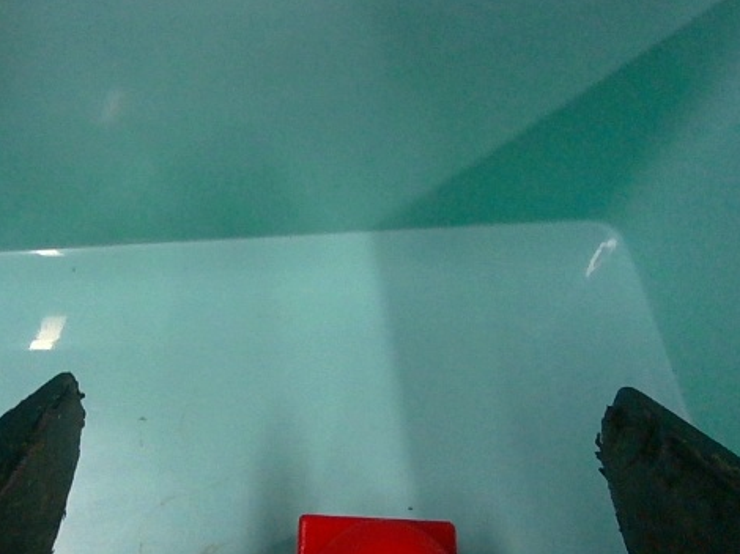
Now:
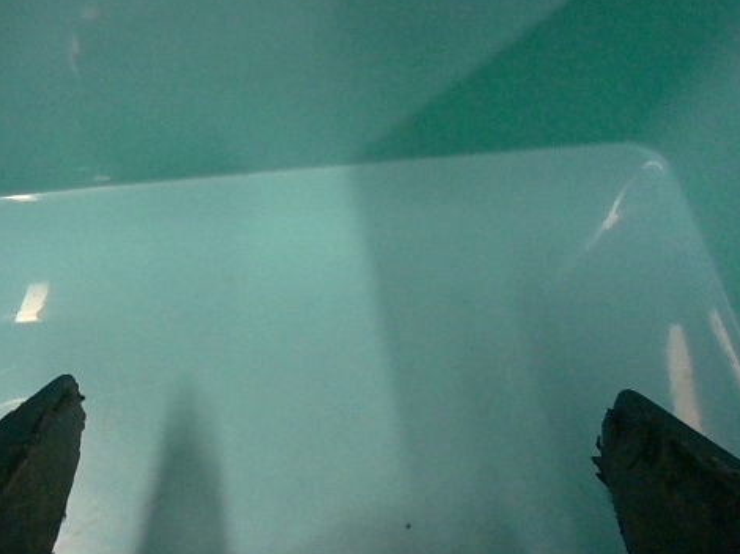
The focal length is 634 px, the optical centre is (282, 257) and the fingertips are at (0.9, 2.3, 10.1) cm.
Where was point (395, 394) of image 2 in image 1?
[401, 408]
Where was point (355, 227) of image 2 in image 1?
[374, 280]
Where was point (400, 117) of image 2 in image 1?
[419, 194]
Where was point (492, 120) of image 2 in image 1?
[489, 198]
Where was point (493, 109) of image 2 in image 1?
[492, 189]
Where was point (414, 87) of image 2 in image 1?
[432, 173]
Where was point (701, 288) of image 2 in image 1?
[645, 339]
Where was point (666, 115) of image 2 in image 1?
[623, 199]
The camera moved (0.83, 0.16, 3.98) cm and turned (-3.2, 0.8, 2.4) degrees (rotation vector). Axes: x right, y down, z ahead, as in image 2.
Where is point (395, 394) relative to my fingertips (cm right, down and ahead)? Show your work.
Same point in image 1: (401, 408)
Lens distortion: small
Without the rotation = (401, 408) rotated by (3.2, -0.8, -2.4) degrees = (396, 366)
Disparity in y = 366 - 394 = -28 px
Pixels from centre = 366 - 257 = 109 px
Depth = (focal length * move down - pixels from centre * move ahead) / disparity = (634 * 0.16 - 109 * 3.98) / (-28) = (101.44 - 433.82) / (-28) = -332.38 / (-28) = 11.9 cm
Right of the camera = (x - centre x) * depth / focal length = (395 - 282) * 11.9 / 634 = 2.1 cm
Down from the camera = (y - centre y) * depth / focal length = (394 - 257) * 11.9 / 634 = 2.6 cm
Offset = (right, down, depth) - fingertips = (2.1, 2.6, 11.9) - (0.9, 2.3, 10.1) = (1.2, 0.3, 1.8) cm
Would closing now pinch that exact spot? maybe
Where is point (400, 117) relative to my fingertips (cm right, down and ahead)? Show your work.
Same point in image 1: (419, 194)
Lens distortion: small
Without the rotation = (419, 194) rotated by (3.2, -0.8, -2.4) degrees = (407, 153)
Disparity in y = 153 - 117 = 36 px
Pixels from centre = 153 - 257 = -104 px
Depth = (focal length * move down - pixels from centre * move ahead) / disparity = (634 * 0.16 - (-104) * 3.98) / 36 = (101.44 - (-413.92)) / 36 = 515.36 / 36 = 14.3 cm
Right of the camera = (x - centre x) * depth / focal length = (400 - 282) * 14.3 / 634 = 2.7 cm
Down from the camera = (y - centre y) * depth / focal length = (117 - 257) * 14.3 / 634 = -3.2 cm
Offset = (right, down, depth) - fingertips = (2.7, -3.2, 14.3) - (0.9, 2.3, 10.1) = (1.8, -5.5, 4.2) cm
Would closing now pinch that exact spot? no
